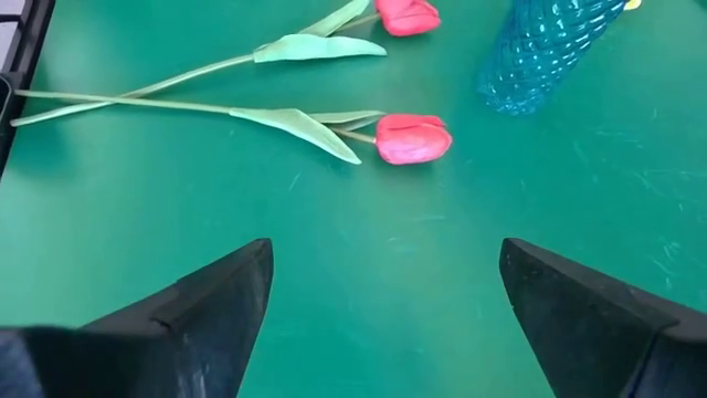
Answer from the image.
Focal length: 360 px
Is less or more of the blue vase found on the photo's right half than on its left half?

More.

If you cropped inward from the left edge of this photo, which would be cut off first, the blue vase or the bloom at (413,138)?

The bloom.

